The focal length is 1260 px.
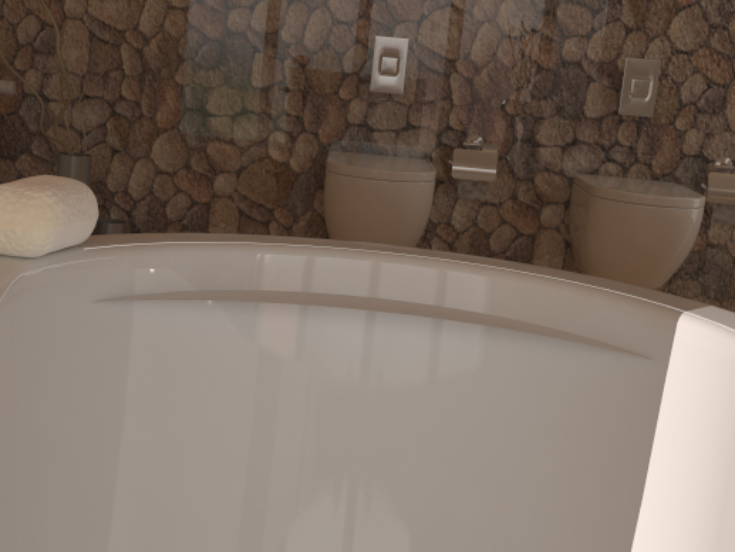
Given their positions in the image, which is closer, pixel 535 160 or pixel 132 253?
pixel 132 253

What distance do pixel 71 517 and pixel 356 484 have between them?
35cm

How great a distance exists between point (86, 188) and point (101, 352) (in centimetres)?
18

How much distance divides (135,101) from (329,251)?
10.5 ft

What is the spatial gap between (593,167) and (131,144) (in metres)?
1.67

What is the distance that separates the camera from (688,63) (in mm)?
4539

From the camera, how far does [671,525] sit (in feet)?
4.30

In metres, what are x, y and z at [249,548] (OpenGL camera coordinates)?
(-0.14, -0.32, -1.48)

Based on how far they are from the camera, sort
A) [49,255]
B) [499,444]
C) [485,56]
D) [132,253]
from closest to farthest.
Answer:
[49,255] < [132,253] < [499,444] < [485,56]

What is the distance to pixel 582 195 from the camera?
4.41 m

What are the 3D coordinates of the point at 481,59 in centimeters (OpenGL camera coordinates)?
(40, 77, -453)

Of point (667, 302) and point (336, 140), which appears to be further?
point (336, 140)

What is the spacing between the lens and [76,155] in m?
4.28

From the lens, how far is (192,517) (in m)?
1.45

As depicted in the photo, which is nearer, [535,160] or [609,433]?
[609,433]

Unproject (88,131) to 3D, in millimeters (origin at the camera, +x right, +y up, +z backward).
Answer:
(-1023, 531, -4559)

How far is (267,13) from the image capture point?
177 inches

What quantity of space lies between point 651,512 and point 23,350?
2.18ft

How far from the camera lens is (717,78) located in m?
4.55

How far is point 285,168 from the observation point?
15.1 ft

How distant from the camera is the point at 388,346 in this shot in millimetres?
1501

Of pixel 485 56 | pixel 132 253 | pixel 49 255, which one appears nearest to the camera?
pixel 49 255

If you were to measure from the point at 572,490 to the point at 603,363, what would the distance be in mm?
146
